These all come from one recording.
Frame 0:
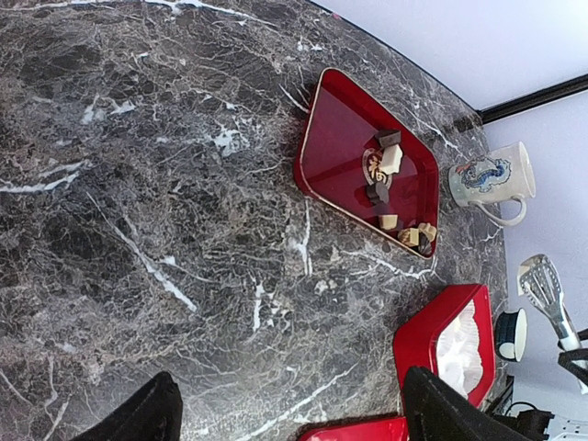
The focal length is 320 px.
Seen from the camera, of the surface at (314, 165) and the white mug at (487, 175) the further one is the white mug at (487, 175).
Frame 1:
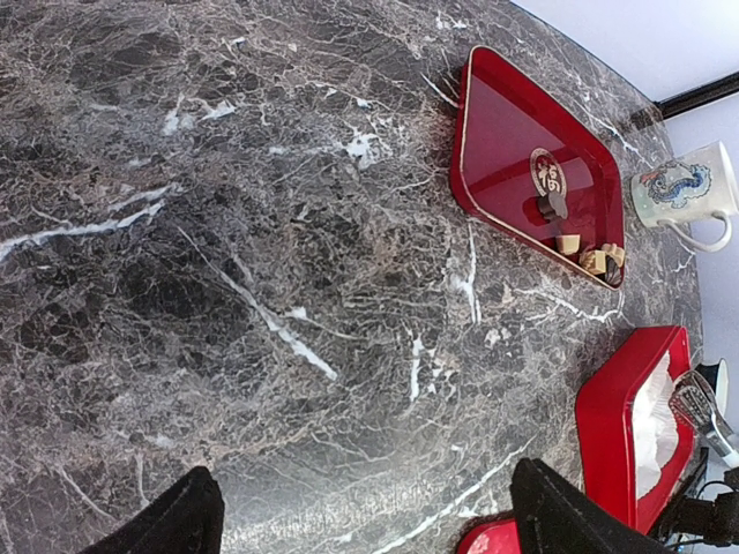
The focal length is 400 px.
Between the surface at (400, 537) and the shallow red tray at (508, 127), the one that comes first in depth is the surface at (400, 537).
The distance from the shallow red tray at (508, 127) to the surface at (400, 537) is 13.0 inches.
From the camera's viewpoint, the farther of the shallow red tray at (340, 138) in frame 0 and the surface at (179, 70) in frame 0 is the shallow red tray at (340, 138) in frame 0.
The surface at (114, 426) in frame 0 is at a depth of 2.3 inches.
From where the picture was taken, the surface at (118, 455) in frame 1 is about 6.2 inches away.
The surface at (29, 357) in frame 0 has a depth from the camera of 5.8 inches.
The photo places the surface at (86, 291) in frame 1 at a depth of 6.4 inches.
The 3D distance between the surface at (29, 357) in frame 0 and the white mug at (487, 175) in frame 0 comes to 22.9 inches.
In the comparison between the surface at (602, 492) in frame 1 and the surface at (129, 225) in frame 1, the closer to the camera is the surface at (129, 225) in frame 1.
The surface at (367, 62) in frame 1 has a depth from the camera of 10.0 inches.
